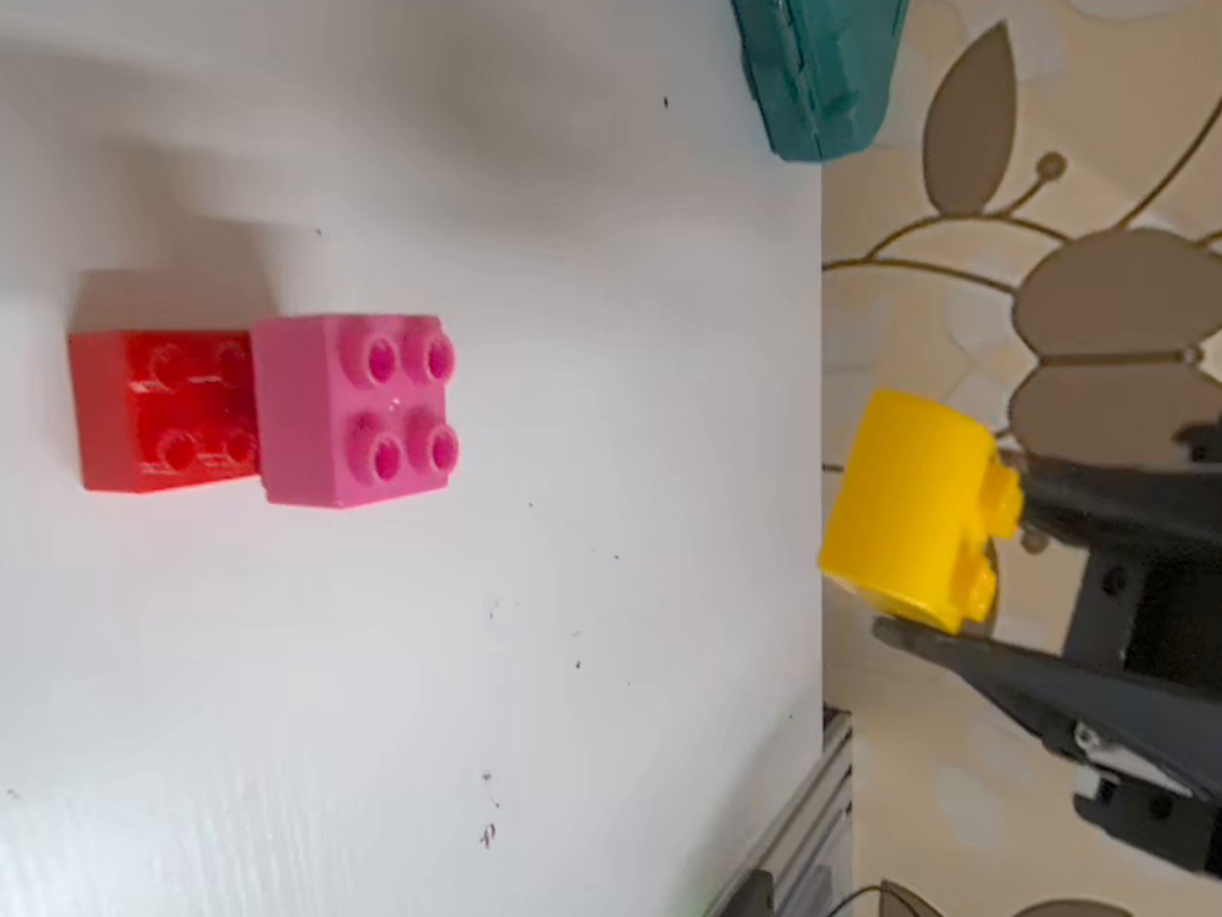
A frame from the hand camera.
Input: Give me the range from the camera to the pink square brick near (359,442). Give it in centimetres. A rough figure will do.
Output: 17 cm
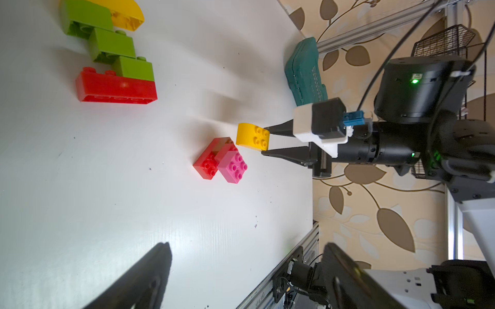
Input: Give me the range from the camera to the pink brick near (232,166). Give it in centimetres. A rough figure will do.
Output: 26 cm
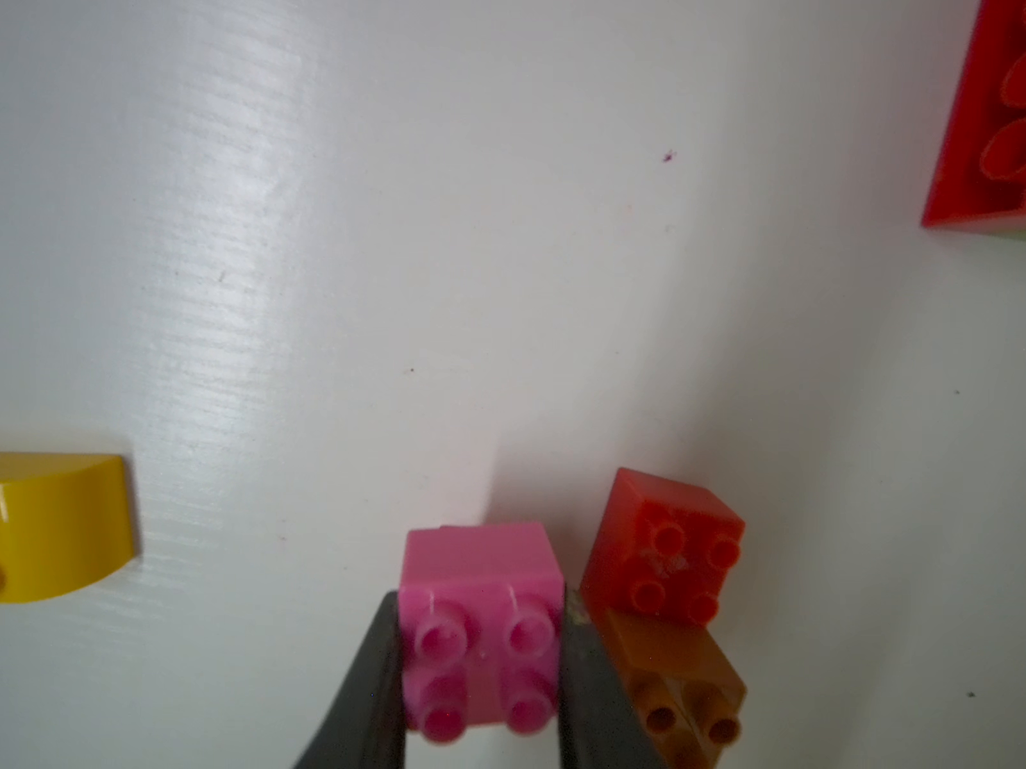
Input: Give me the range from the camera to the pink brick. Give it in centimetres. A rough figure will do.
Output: 8 cm
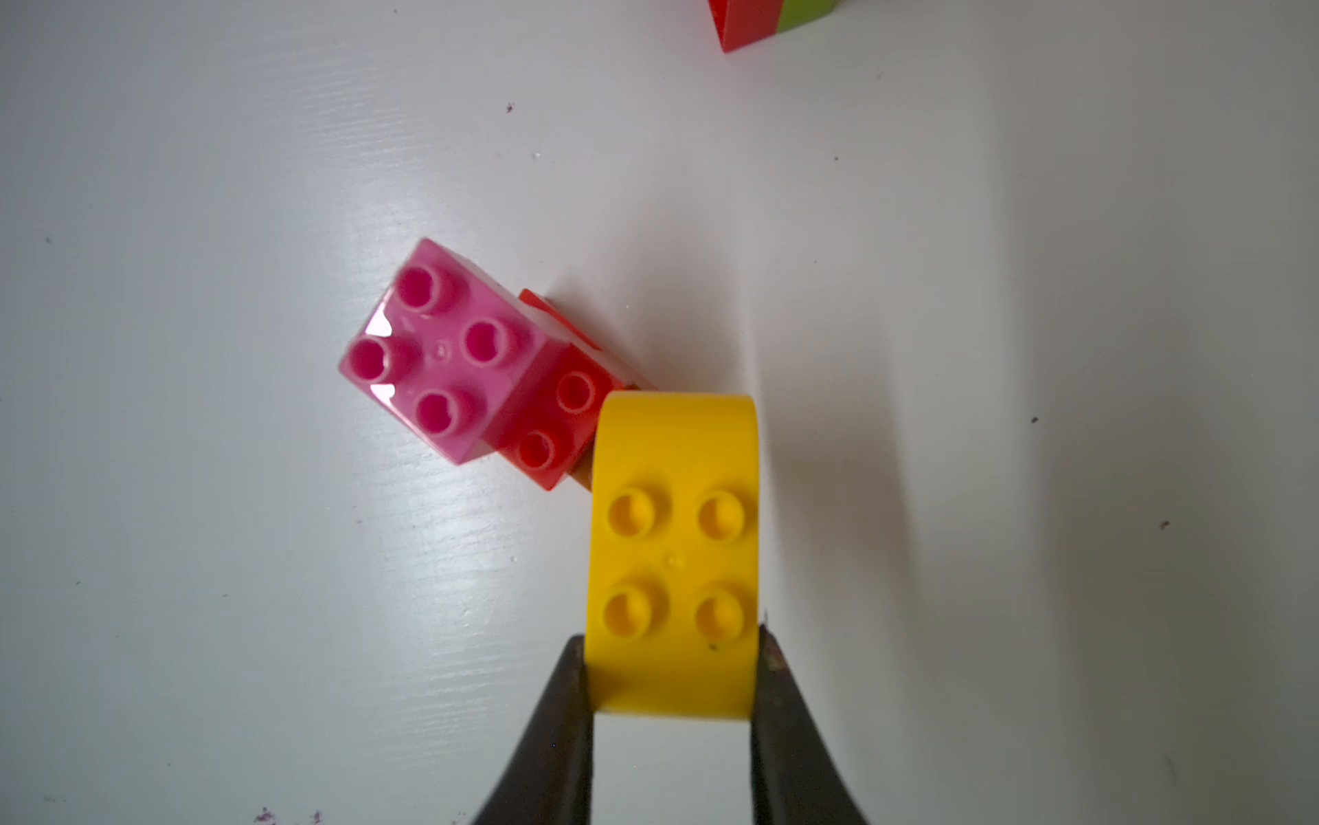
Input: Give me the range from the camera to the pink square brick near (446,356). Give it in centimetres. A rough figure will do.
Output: 10 cm
